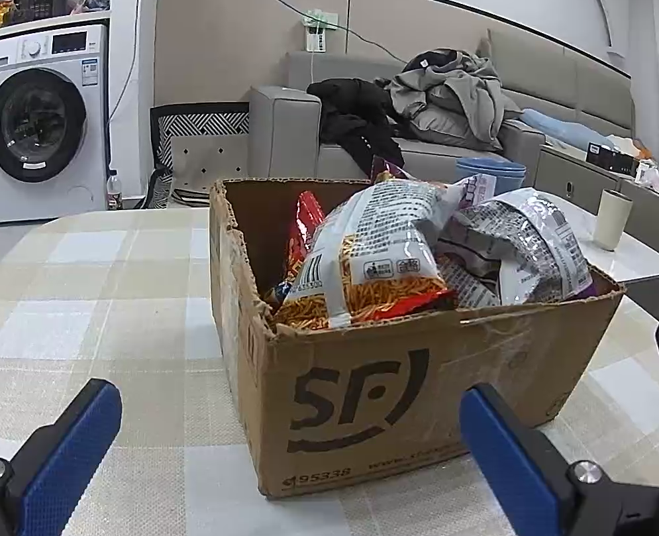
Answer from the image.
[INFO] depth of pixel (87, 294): 0.4m
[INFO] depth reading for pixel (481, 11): 3.0m
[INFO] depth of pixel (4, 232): 1.7m
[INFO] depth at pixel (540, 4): 3.1m
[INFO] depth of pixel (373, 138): 1.9m
